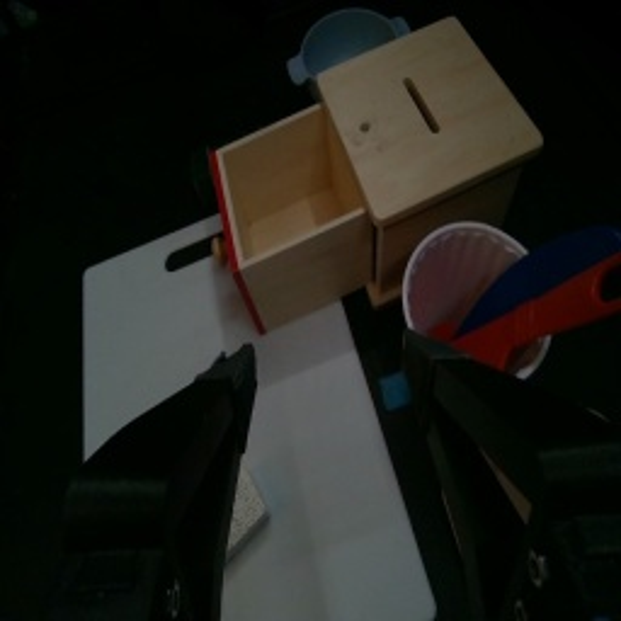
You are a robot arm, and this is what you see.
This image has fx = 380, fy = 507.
- farther from viewpoint the drawer at (287, 214) vs the pale wooden box at (440, 122): The drawer
- depth to the white sheet at (180, 316): 41.6 centimeters
- the red cup at (474, 268)-the point at (568, 343) closer to camera: The red cup at (474, 268)
- the point at (323, 476) depth: 33.5 centimeters
- the point at (454, 571) distance from viewpoint: 29.7 centimeters
- more distant of the point at (73, 452) / the point at (493, 449): The point at (73, 452)
- less depth (the point at (416, 532) vs the point at (304, 379)): The point at (416, 532)
